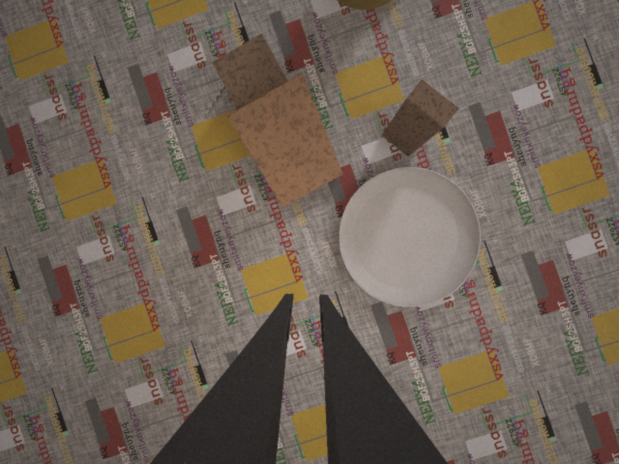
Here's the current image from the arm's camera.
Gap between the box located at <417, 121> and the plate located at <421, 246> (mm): 14 millimetres
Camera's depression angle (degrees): 88°
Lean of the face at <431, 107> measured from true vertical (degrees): 90°
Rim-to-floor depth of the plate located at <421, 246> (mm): 10 millimetres
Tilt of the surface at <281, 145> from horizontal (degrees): 32°
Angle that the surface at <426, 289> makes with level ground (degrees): 21°
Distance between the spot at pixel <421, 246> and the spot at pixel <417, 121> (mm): 115 millimetres
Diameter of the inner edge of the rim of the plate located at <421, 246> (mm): 130 millimetres
